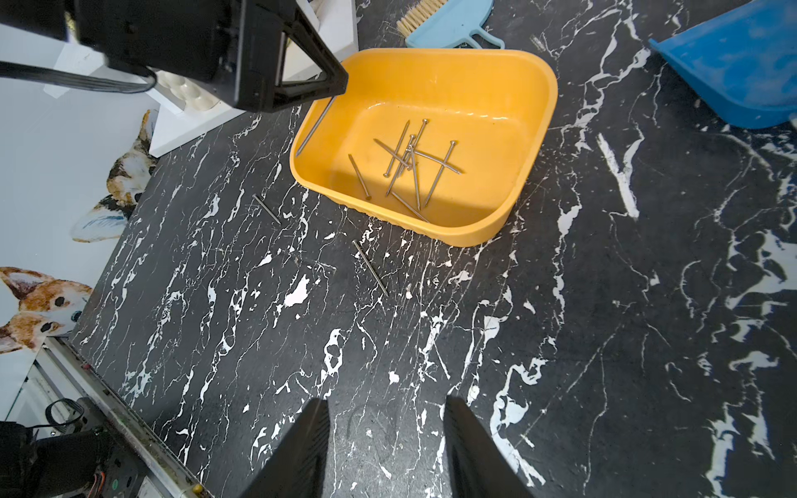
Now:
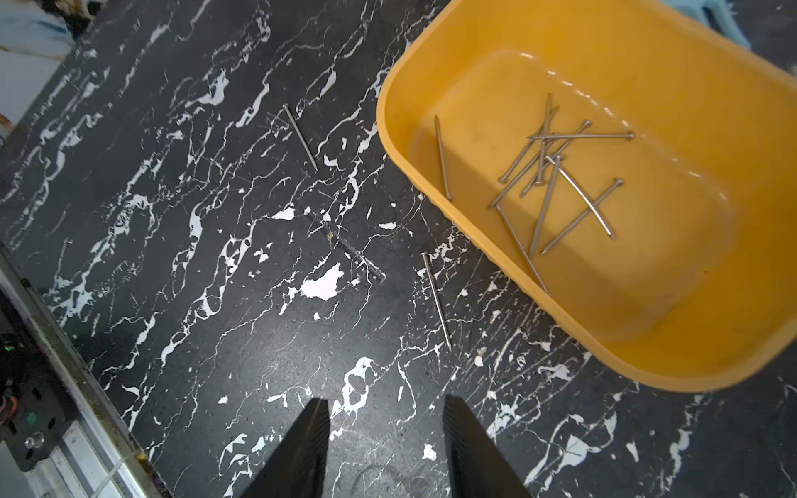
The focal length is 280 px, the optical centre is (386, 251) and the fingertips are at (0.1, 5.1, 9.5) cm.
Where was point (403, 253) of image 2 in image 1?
[343, 248]
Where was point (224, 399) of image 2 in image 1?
[247, 407]
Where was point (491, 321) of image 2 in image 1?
[409, 264]
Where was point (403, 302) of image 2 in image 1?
[350, 280]
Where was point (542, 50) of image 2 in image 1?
[390, 96]
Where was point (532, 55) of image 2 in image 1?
[386, 101]
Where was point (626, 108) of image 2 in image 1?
[447, 103]
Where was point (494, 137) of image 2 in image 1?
[378, 154]
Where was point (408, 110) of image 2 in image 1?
[318, 161]
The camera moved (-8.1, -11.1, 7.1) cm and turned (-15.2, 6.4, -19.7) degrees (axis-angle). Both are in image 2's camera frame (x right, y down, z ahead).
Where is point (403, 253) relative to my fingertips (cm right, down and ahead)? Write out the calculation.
Same point in image 1: (343, 248)
Lens distortion: small
With the camera's turn undone = (343, 248) rotated by (15.2, -6.4, 19.7) degrees = (325, 151)
Parallax in y = 151 - 253 = -102 px
Pixels from centre = 151 - 251 = -100 px
Depth = (focal length · move down - pixels from centre · move ahead) / parallax = (280 · (-11.1) - (-100) · 7.1) / (-102) = (-3108 - (-710)) / (-102) = -2398 / (-102) = 23.5 cm
Right of the camera = (x - centre x) · depth / focal length = (403 - 386) · 23.5 / 280 = 1.4 cm
Down from the camera = (y - centre y) · depth / focal length = (253 - 251) · 23.5 / 280 = 0.2 cm
Offset = (right, down, depth) - fingertips = (1.4, 0.2, 23.5) - (0.1, 5.1, 9.5) = (1.3, -4.9, 14.0) cm
Between the fingers? no
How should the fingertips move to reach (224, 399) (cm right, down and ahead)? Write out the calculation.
Same point in image 1: (247, 407)
Lens distortion: small
With the camera's turn undone = (247, 407) rotated by (15.2, -6.4, 19.7) degrees = (187, 271)
Parallax in y = 271 - 399 = -128 px
Pixels from centre = 271 - 251 = 20 px
Depth = (focal length · move down - pixels from centre · move ahead) / parallax = (280 · (-11.1) - 20 · 7.1) / (-128) = (-3108 - 142) / (-128) = -3250 / (-128) = 25.4 cm
Right of the camera ≈ -14.6 cm
Down from the camera ≈ 12.5 cm
Offset = (right, down, depth) - fingertips = (-14.6, 12.5, 25.4) - (0.1, 5.1, 9.5) = (-14.7, 7.4, 15.9) cm
Between the fingers? no
